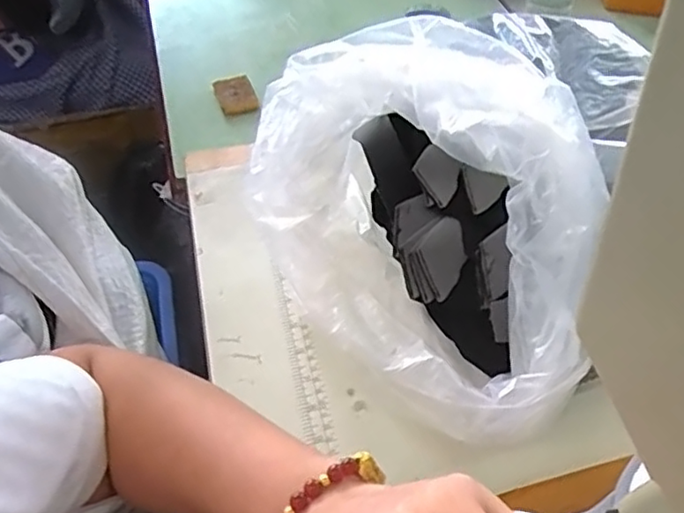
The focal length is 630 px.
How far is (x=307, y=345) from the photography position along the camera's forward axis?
51.2 cm

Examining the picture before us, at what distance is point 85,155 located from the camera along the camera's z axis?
1.125 meters

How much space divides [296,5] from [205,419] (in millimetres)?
845

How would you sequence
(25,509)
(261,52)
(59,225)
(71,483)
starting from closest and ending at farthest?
1. (25,509)
2. (71,483)
3. (59,225)
4. (261,52)

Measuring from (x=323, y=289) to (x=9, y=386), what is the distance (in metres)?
0.237

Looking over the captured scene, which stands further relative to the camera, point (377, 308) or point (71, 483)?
point (377, 308)

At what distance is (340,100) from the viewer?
1.699 ft

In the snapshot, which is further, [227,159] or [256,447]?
[227,159]

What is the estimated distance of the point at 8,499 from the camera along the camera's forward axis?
0.289m

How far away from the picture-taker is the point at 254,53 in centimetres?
89.8

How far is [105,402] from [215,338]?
0.155m

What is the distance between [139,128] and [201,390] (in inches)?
33.08

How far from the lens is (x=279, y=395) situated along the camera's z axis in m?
0.480

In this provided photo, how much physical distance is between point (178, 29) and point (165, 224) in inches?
11.11

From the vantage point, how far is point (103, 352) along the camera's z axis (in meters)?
0.402

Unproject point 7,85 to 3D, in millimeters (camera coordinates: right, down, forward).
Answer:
(-522, -266, 987)

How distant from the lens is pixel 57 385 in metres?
0.346

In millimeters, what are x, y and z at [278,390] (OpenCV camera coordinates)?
(-49, 102, 483)

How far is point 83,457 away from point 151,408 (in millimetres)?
42

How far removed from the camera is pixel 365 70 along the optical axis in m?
0.481

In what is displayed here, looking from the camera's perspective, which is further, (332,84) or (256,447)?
(332,84)

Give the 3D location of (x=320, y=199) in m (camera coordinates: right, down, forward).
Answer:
(-0.017, -0.045, 0.503)

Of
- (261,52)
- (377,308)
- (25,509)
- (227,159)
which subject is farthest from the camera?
(261,52)
